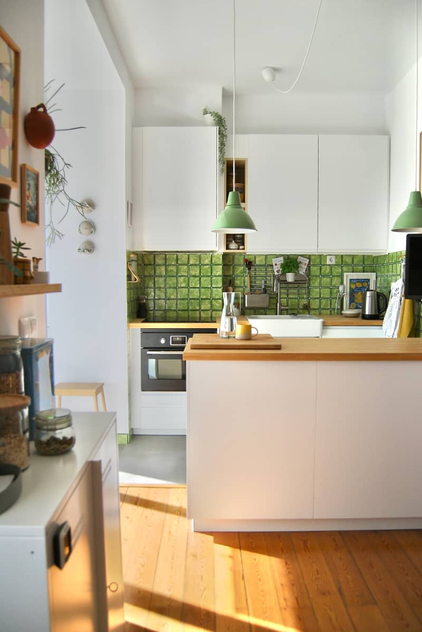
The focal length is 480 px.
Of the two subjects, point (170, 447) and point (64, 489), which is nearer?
point (64, 489)

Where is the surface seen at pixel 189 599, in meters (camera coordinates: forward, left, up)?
(1.97, 0.09, -1.15)

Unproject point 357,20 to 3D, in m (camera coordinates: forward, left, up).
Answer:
(3.12, -0.95, 1.90)

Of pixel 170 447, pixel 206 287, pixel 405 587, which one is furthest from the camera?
pixel 206 287

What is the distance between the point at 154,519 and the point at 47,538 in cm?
175

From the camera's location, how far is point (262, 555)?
7.54 ft

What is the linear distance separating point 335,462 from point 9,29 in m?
2.31

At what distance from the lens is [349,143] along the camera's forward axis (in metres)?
4.25

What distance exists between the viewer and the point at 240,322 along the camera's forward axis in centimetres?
416

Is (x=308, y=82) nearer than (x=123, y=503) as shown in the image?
No

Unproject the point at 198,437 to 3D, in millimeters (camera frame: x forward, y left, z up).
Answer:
(2441, 65, -613)

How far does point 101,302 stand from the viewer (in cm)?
385

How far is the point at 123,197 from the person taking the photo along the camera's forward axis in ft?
12.4

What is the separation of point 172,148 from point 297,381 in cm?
252

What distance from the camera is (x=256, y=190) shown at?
4.26m

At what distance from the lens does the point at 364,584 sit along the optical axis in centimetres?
208

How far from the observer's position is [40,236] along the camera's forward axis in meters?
1.98

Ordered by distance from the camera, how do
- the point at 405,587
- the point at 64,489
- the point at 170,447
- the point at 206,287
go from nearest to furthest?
the point at 64,489, the point at 405,587, the point at 170,447, the point at 206,287

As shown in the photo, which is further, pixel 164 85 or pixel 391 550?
pixel 164 85

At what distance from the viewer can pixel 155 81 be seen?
13.4ft

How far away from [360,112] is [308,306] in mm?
1841

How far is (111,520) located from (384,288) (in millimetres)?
3633

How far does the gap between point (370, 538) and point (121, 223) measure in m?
2.73
